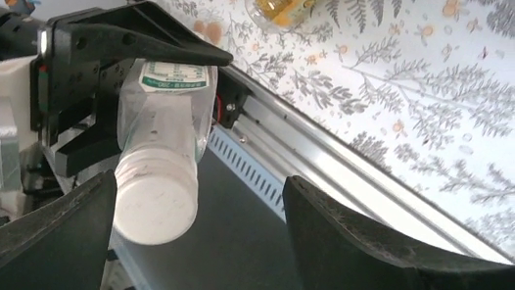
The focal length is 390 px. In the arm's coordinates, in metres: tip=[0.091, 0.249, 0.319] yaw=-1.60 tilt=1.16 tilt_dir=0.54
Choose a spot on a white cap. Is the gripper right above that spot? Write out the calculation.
White cap: pixel (155, 207)
Where the gripper would land: (469, 157)
Gap right in the image ≈ -0.026 m
Gap up in the image ≈ -0.014 m
Image right, in the arm's axes = (cos(yaw), sin(yaw)) = (cos(-1.60), sin(-1.60)) = (-0.029, -1.000)
Image up, in the arm's axes = (-sin(yaw), cos(yaw)) = (1.000, -0.029)
Move = gap right × image right + gap up × image up = -0.026 × (-0.029, -1.000) + (-0.014) × (1.000, -0.029) = (-0.013, 0.026) m
New position = tip + move = (0.091, 0.249) + (-0.013, 0.026) = (0.078, 0.275) m
Distance to move = √((-0.013)² + 0.026²) = 0.029 m
Lined up (within 0.02 m)? 0.029 ≥ 0.02, so no
